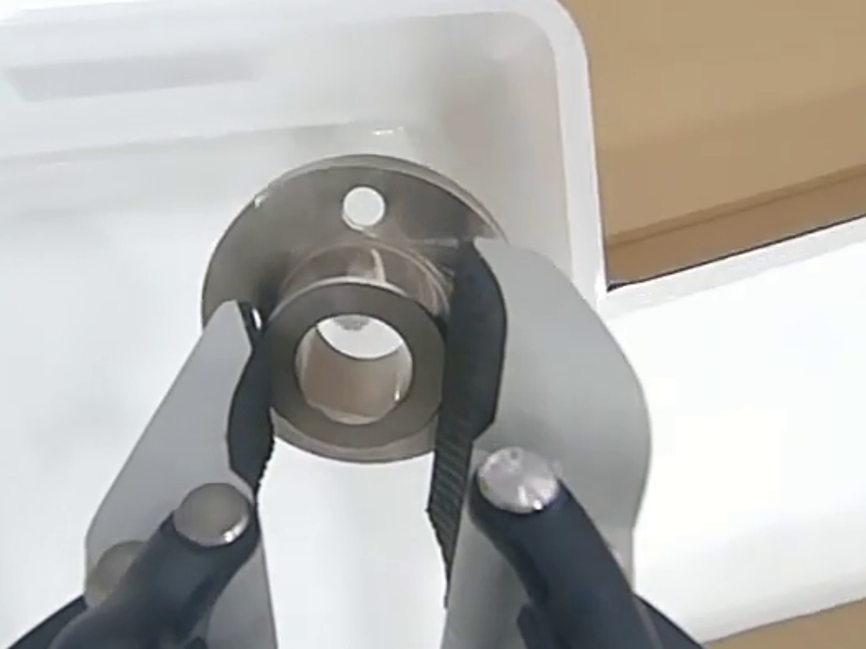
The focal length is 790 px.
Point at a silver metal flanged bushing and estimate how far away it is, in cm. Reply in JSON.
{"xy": [342, 257], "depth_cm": 12.6}
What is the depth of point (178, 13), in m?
0.17
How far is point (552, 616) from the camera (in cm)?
7.6
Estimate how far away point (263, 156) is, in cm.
26.8
